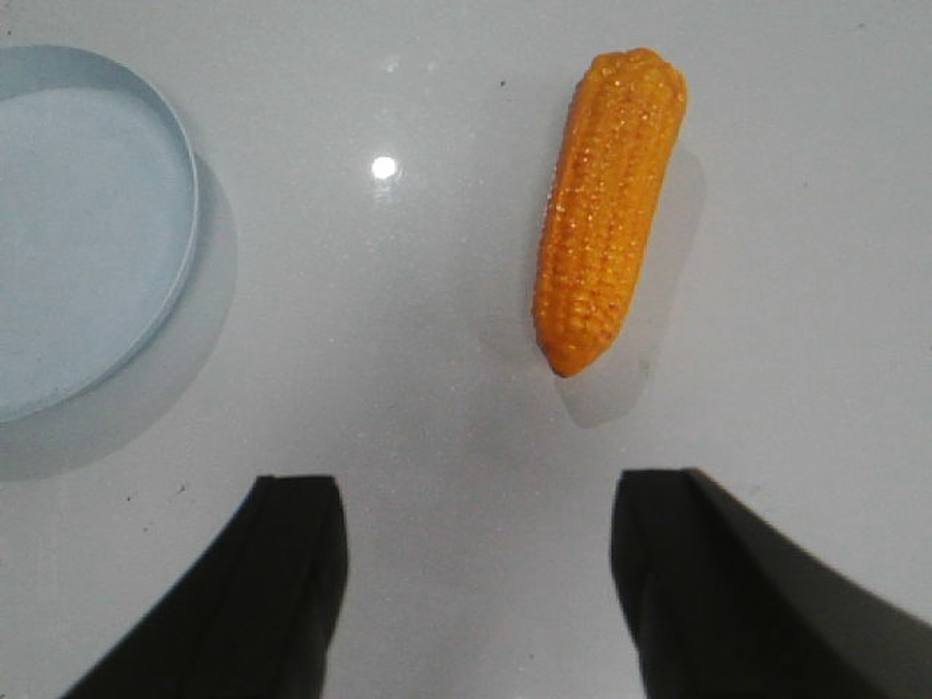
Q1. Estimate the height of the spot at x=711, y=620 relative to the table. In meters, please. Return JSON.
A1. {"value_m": 0.203}

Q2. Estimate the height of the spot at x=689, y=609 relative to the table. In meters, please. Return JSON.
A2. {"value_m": 0.202}

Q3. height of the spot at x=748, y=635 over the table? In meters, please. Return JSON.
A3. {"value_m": 0.205}

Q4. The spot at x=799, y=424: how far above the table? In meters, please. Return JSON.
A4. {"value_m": 0.000}

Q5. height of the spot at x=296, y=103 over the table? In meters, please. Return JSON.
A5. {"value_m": 0.000}

